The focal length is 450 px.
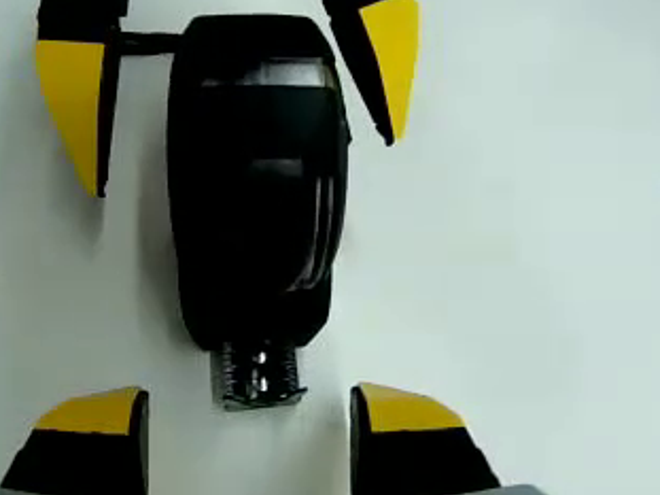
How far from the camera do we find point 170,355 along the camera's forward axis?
144 millimetres

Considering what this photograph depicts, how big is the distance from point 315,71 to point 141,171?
10.9cm

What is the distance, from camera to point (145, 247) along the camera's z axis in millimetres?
161

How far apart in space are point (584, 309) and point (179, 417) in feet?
0.569

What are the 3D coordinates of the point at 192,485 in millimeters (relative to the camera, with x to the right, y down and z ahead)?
(-40, 78, 125)

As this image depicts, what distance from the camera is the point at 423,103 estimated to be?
0.744ft

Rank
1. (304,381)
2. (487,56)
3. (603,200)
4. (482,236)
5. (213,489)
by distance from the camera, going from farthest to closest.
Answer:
(487,56) > (603,200) > (482,236) > (304,381) > (213,489)

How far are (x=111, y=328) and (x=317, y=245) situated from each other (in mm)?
86

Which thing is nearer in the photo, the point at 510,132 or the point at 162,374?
the point at 162,374

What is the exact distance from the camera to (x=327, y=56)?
104mm

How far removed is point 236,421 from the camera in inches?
5.45

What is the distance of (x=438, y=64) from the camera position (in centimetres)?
24.7

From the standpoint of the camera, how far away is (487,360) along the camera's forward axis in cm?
16.4

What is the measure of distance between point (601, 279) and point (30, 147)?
0.280 m

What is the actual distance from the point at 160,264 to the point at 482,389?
130 mm

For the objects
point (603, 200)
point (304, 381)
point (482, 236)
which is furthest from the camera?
point (603, 200)

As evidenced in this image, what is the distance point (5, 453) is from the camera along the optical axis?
4.45 inches

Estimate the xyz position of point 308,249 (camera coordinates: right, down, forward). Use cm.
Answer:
(-0.5, 0.1, 10.8)

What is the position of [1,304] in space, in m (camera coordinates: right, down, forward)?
(-0.122, 0.027, 0.137)

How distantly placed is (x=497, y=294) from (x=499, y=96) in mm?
128

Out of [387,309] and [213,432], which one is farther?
[387,309]

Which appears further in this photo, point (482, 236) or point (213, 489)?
point (482, 236)

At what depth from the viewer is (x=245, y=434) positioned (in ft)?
0.450
